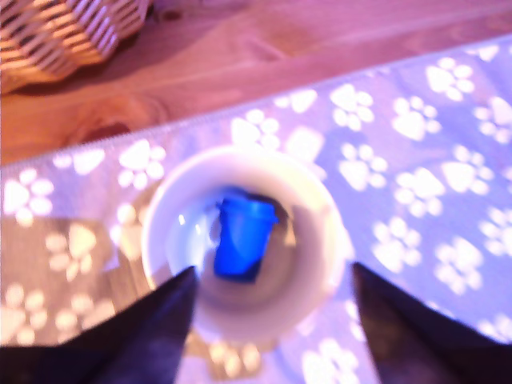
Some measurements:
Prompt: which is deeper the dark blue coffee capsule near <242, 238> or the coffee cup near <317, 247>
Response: the dark blue coffee capsule

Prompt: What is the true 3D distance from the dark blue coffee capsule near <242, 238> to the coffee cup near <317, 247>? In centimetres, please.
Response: 4.6 cm

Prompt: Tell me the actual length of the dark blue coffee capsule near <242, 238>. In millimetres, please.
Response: 46 mm

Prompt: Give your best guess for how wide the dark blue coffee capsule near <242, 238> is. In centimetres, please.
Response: 2.6 cm

